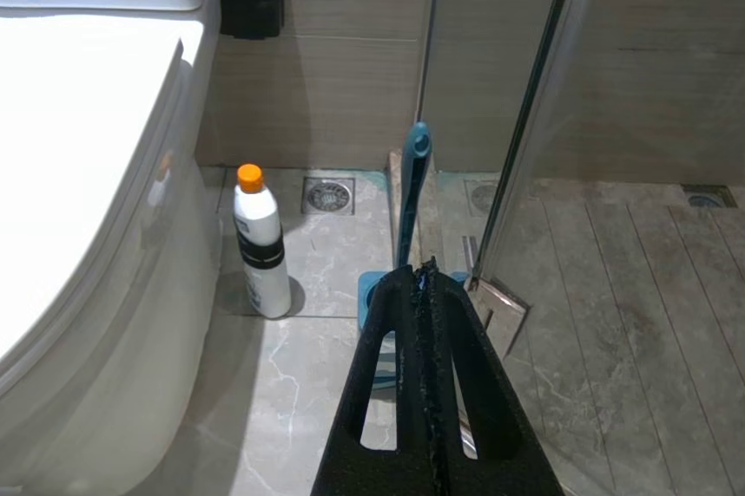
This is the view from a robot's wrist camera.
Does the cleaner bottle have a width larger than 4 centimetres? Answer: Yes
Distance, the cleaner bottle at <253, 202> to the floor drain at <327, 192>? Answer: ~37.2 centimetres
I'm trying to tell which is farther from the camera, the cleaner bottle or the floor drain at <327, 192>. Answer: The floor drain
